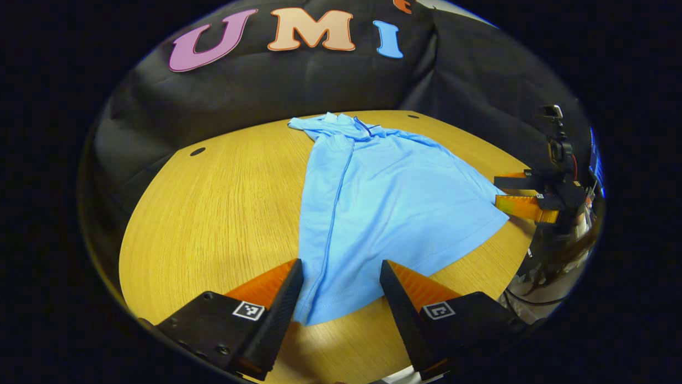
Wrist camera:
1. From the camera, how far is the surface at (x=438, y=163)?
Around 31.8 cm.
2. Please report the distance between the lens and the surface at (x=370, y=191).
Around 24.0 cm.
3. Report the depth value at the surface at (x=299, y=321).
Around 10.4 cm.
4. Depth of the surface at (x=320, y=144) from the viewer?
Around 34.6 cm.
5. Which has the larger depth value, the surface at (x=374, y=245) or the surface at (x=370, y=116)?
The surface at (x=370, y=116).
